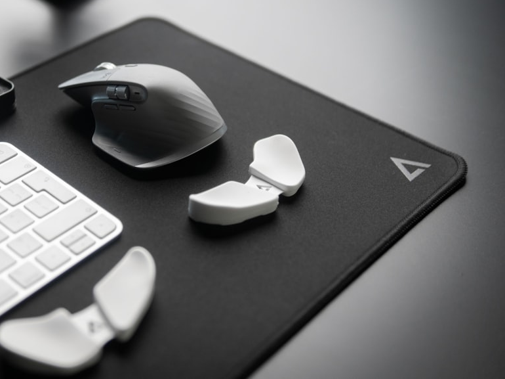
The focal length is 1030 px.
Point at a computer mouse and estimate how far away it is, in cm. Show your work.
Position in the image: (146, 112)
Edge pixels: (58, 86), (221, 136)
Size in the image = √((221 - 58)² + (136 - 86)²) = 170 px
Physical size ≈ 11.1 cm
Depth = focal length × physical size / size in the image = 1030 × 11.1 / 170 = 67.3 cm
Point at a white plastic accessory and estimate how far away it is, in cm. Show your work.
Position in the image: (84, 325)
Edge pixels: (16, 362), (155, 275)
Size in the image = √((155 - 16)² + (362 - 275)²) = 164 px
Physical size ≈ 8.8 cm
Depth = focal length × physical size / size in the image = 1030 × 8.8 / 164 = 55.3 cm
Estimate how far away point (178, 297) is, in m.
0.589
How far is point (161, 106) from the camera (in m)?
0.660
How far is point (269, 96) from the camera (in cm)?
75.7
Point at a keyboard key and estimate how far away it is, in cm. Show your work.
Position in the image: (64, 220)
Edge pixels: (38, 234), (92, 205)
Size in the image = √((92 - 38)² + (234 - 205)²) = 61 px
Physical size ≈ 3.7 cm
Depth = focal length × physical size / size in the image = 1030 × 3.7 / 61 = 62.5 cm
